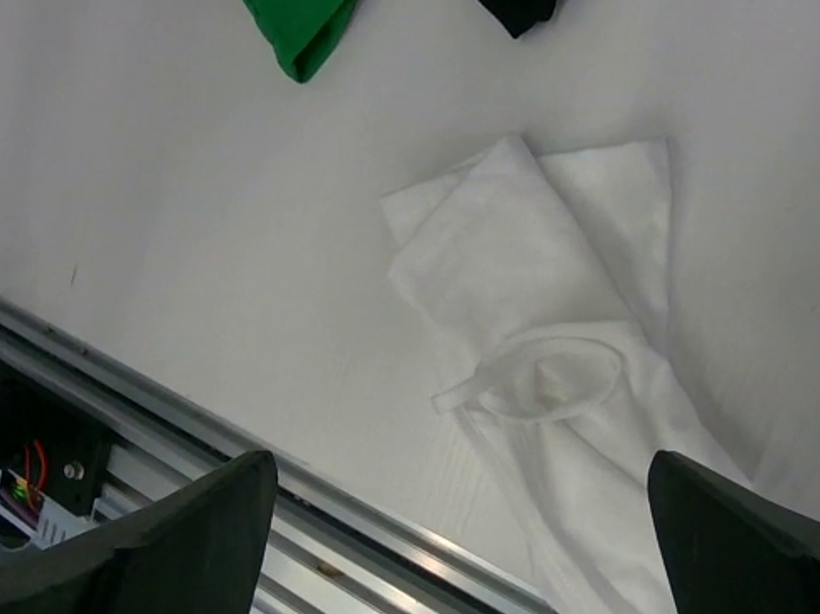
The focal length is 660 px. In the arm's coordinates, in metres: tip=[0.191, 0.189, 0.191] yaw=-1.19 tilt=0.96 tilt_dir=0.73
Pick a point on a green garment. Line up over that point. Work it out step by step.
Green garment: pixel (302, 9)
Spot straight below the gripper: (618, 430)
Offset right in the picture ≈ -0.169 m
Offset up in the picture ≈ 0.228 m
Picture right, in the arm's axes = (cos(yaw), sin(yaw)) = (cos(-1.19), sin(-1.19)) = (0.372, -0.928)
Picture up, in the arm's axes = (-sin(yaw), cos(yaw)) = (0.928, 0.372)
Move = offset right × picture right + offset up × picture up = -0.169 × (0.372, -0.928) + 0.228 × (0.928, 0.372) = (0.149, 0.242) m
Target = tip + move = (0.191, 0.189) + (0.149, 0.242) = (0.340, 0.431) m
Length of the move = √(0.149² + 0.242²) = 0.284 m
Lined up before the move (within 0.02 m)? 0.284 ≥ 0.02, so no
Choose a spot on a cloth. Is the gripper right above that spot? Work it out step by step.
Cloth: pixel (564, 392)
Spot straight below the gripper: (618, 430)
Offset right in the picture ≈ -0.025 m
Offset up in the picture ≈ 0.016 m
Picture right, in the arm's axes = (cos(yaw), sin(yaw)) = (cos(-1.19), sin(-1.19)) = (0.372, -0.928)
Picture up, in the arm's axes = (-sin(yaw), cos(yaw)) = (0.928, 0.372)
Move = offset right × picture right + offset up × picture up = -0.025 × (0.372, -0.928) + 0.016 × (0.928, 0.372) = (0.006, 0.029) m
Target = tip + move = (0.191, 0.189) + (0.006, 0.029) = (0.197, 0.218) m
Length of the move = √(0.006² + 0.029²) = 0.030 m
Lined up (within 0.02 m)? 0.030 ≥ 0.02, so no
